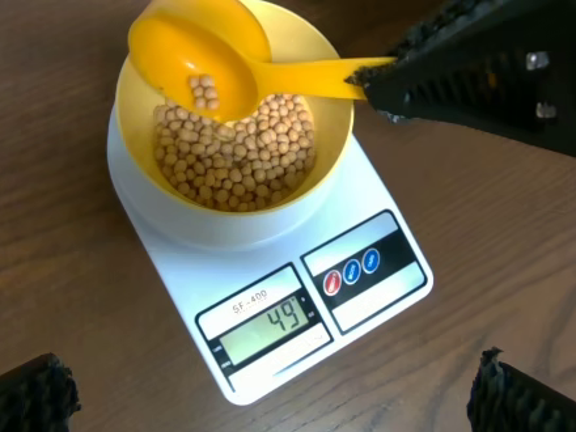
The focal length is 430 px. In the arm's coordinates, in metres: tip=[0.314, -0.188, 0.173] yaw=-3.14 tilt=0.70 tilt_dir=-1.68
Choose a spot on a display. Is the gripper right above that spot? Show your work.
Display: at (271, 318)
Spot straight below the gripper: (246, 357)
Offset right in the picture ≈ 0.015 m
Offset up in the picture ≈ 0.023 m
Picture right, in the arm's axes = (cos(yaw), sin(yaw)) = (cos(-3.14), sin(-3.14)) = (-1.000, -0.002)
Picture up, in the arm's axes = (-sin(yaw), cos(yaw)) = (0.002, -1.000)
Move = offset right × picture right + offset up × picture up = 0.015 × (-1.000, -0.002) + 0.023 × (0.002, -1.000) = (-0.015, -0.023) m
Target = tip + move = (0.314, -0.188) + (-0.015, -0.023) = (0.299, -0.211) m
Length of the move = √((-0.015)² + (-0.023)²) = 0.027 m
Lined up (within 0.02 m)? 0.027 ≥ 0.02, so no
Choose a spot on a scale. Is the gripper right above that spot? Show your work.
Scale: at (245, 255)
Spot straight below the gripper: (246, 357)
Offset right in the picture ≈ -0.002 m
Offset up in the picture ≈ 0.059 m
Picture right, in the arm's axes = (cos(yaw), sin(yaw)) = (cos(-3.14), sin(-3.14)) = (-1.000, -0.002)
Picture up, in the arm's axes = (-sin(yaw), cos(yaw)) = (0.002, -1.000)
Move = offset right × picture right + offset up × picture up = -0.002 × (-1.000, -0.002) + 0.059 × (0.002, -1.000) = (0.002, -0.059) m
Target = tip + move = (0.314, -0.188) + (0.002, -0.059) = (0.316, -0.247) m
Length of the move = √(0.002² + (-0.059)²) = 0.059 m
Lined up (within 0.02 m)? 0.059 ≥ 0.02, so no
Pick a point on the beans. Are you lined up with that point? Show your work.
Beans: at (240, 149)
Spot straight below the gripper: (246, 357)
Offset right in the picture ≈ -0.008 m
Offset up in the picture ≈ 0.113 m
Picture right, in the arm's axes = (cos(yaw), sin(yaw)) = (cos(-3.14), sin(-3.14)) = (-1.000, -0.002)
Picture up, in the arm's axes = (-sin(yaw), cos(yaw)) = (0.002, -1.000)
Move = offset right × picture right + offset up × picture up = -0.008 × (-1.000, -0.002) + 0.113 × (0.002, -1.000) = (0.008, -0.113) m
Target = tip + move = (0.314, -0.188) + (0.008, -0.113) = (0.322, -0.301) m
Length of the move = √(0.008² + (-0.113)²) = 0.113 m
Lined up (within 0.02 m)? 0.113 ≥ 0.02, so no
